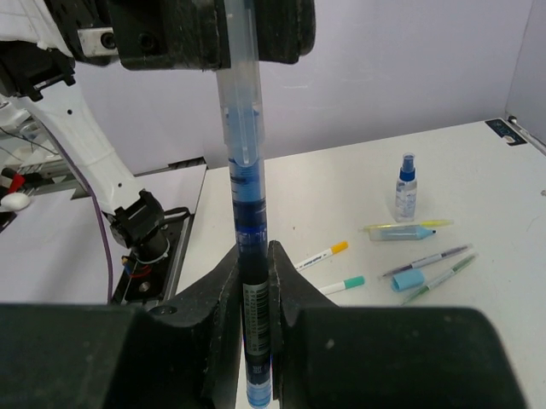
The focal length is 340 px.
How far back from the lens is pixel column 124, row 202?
20.4 inches.
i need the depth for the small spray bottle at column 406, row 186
20.6 inches.
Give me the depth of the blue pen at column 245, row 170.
3.5 inches.
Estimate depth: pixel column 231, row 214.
27.2 inches.
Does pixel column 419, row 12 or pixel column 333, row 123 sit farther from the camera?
Pixel column 333, row 123.
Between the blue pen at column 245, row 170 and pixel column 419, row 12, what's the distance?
29.0 inches.
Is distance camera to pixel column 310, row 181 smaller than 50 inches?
Yep.
